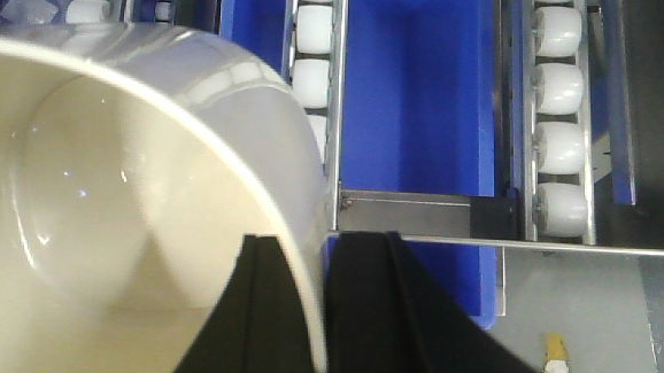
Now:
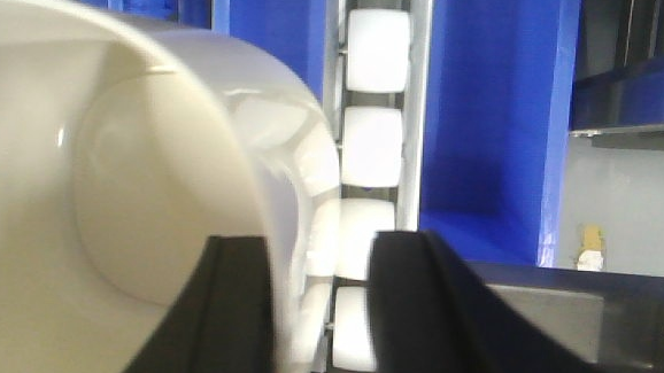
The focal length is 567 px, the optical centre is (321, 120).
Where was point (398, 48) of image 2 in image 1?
[325, 27]
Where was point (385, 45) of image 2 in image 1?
[318, 26]
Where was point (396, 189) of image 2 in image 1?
[326, 112]
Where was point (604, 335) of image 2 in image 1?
[470, 227]
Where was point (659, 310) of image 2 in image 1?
[504, 207]
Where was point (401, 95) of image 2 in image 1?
[328, 55]
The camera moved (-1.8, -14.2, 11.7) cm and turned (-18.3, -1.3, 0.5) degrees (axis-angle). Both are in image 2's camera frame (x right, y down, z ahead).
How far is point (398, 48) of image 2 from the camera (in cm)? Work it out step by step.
Match in image 1: (325, 27)
Lens distortion: small
Corrected for the turn = (325, 27) rotated by (18.3, 1.3, -0.5) degrees = (337, -177)
Disparity in y = -177 − 48 = -225 px
Pixels from centre = -177 − 120 = -297 px
Depth = (focal length × move down − pixels from centre × move ahead) / disparity = (567 × (-14.2) − (-297) × 11.7) / (-225) = (-8051.4 − (-3474.9)) / (-225) = -4576.5 / (-225) = 20.3 cm
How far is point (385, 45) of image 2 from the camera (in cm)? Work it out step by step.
Match in image 1: (318, 26)
Lens distortion: small
Corrected for the turn = (318, 26) rotated by (18.3, 1.3, -0.5) degrees = (330, -178)
Disparity in y = -178 − 45 = -223 px
Pixels from centre = -178 − 120 = -298 px
Depth = (focal length × move down − pixels from centre × move ahead) / disparity = (567 × (-14.2) − (-298) × 11.7) / (-223) = (-8051.4 − (-3486.6)) / (-223) = -4564.8 / (-223) = 20.5 cm
